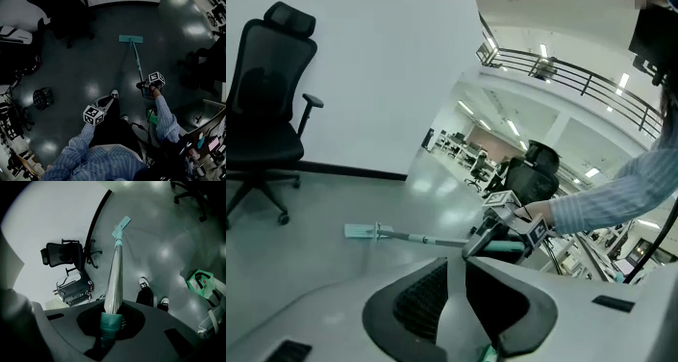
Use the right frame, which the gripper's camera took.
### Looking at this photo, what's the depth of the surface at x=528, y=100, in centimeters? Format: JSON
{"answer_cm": 274.3}

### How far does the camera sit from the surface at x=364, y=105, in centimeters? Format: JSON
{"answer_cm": 107.6}

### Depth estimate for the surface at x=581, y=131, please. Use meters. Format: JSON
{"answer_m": 2.252}

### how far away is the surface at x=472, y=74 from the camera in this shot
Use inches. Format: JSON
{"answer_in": 127.9}

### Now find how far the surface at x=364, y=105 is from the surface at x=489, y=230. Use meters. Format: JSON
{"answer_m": 1.368}

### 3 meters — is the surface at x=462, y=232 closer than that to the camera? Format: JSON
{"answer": true}

